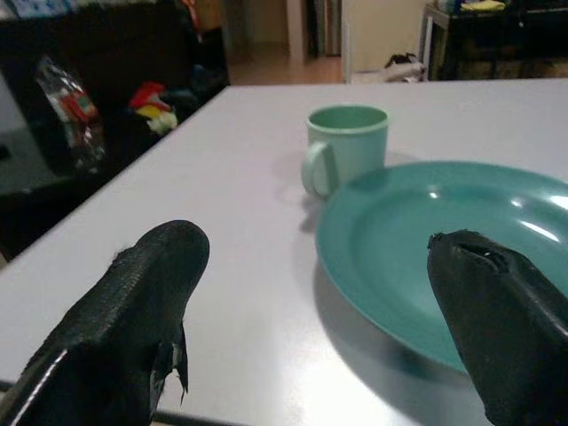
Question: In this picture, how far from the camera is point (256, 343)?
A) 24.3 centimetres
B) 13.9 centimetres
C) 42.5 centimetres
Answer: A

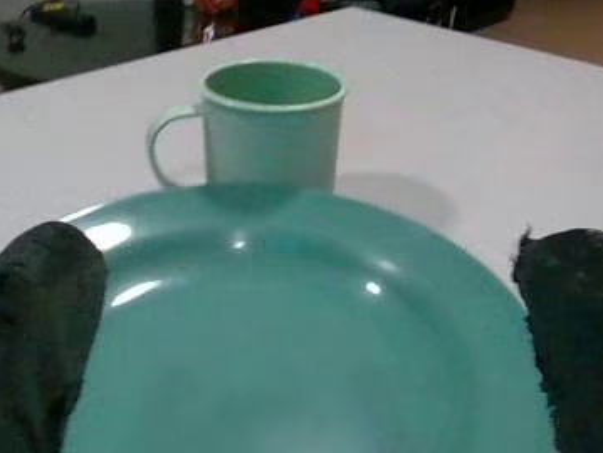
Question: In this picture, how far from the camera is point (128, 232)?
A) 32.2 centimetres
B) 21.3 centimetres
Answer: A

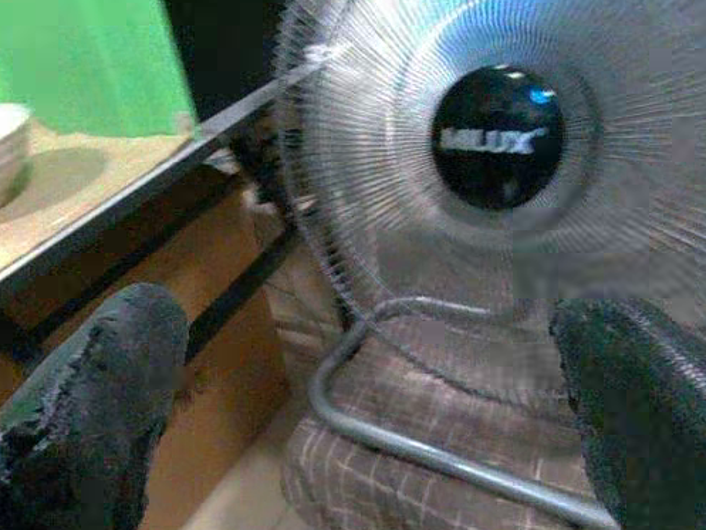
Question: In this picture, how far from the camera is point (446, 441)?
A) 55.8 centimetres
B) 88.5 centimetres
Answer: A

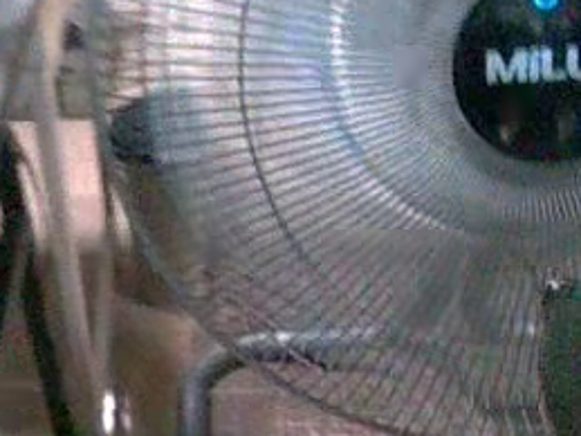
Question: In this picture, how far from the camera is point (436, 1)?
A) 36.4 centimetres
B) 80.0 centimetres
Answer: A

